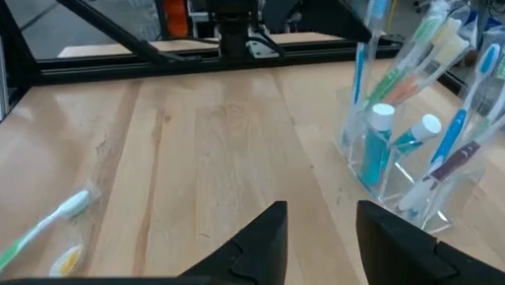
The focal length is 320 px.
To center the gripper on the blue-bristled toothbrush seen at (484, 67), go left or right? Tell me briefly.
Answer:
Going by the photo, right.
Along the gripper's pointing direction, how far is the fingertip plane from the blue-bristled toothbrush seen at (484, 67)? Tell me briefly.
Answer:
19.1 centimeters along the approach axis.
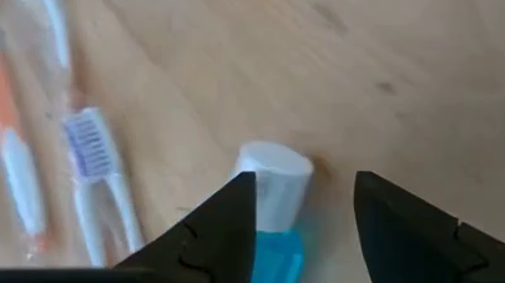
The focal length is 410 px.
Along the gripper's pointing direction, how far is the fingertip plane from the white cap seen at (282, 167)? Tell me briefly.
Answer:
0.8 centimeters along the approach axis.
